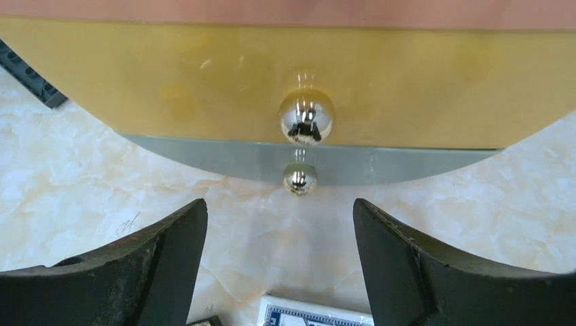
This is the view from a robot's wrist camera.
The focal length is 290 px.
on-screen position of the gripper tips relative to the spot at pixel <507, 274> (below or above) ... above
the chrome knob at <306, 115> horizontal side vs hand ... right
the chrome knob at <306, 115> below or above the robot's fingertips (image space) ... above
